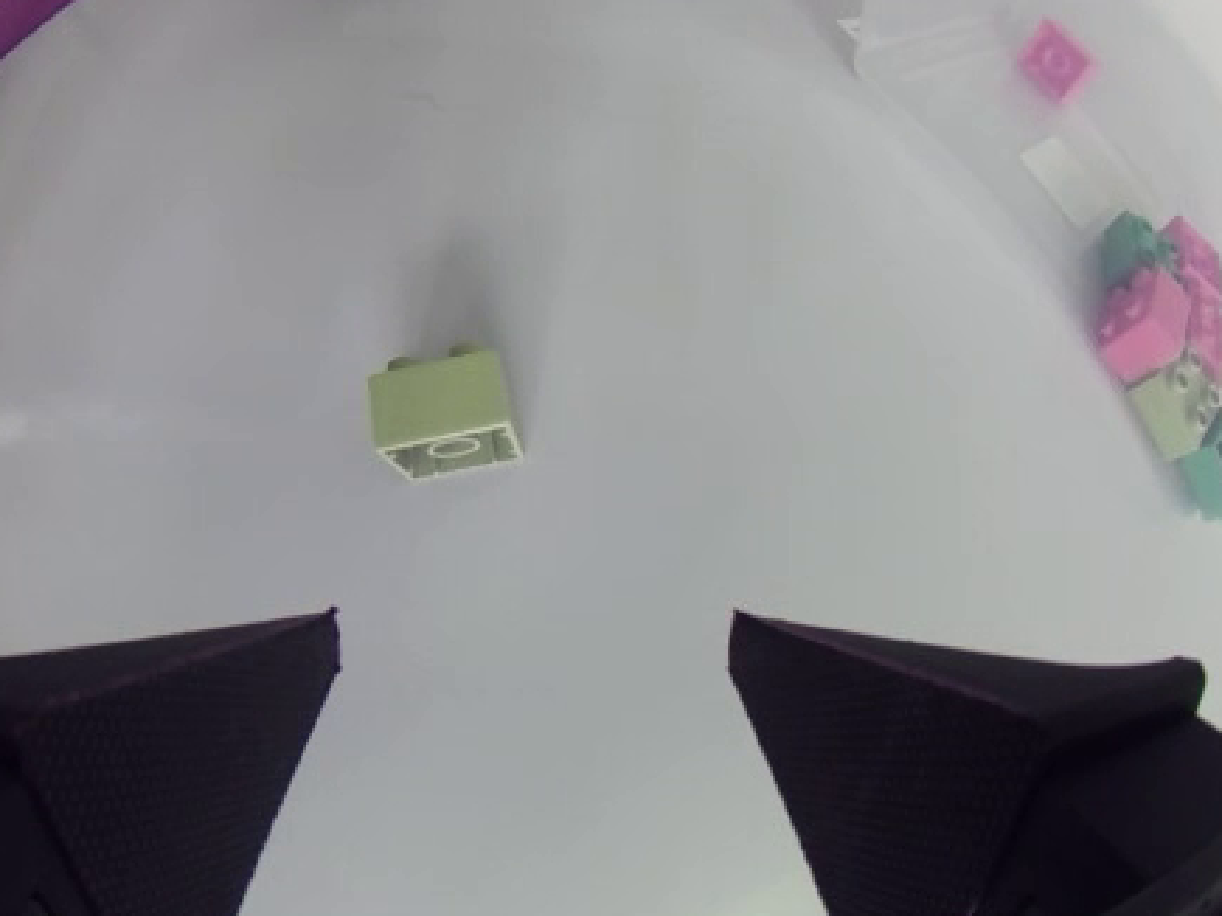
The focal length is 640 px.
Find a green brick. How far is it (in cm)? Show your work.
Pixel: (442, 417)
Opposite edges: (372, 428), (509, 399)
Span in pixels = √((509 − 372)² + (428 − 399)²) = 140 px
Actual span ≈ 3.3 cm
Depth = focal length × actual span ÷ span in pixels = 640 × 3.3 ÷ 140 = 15.1 cm
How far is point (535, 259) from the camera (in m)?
0.184
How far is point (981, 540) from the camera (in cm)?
15.4
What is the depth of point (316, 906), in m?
0.144
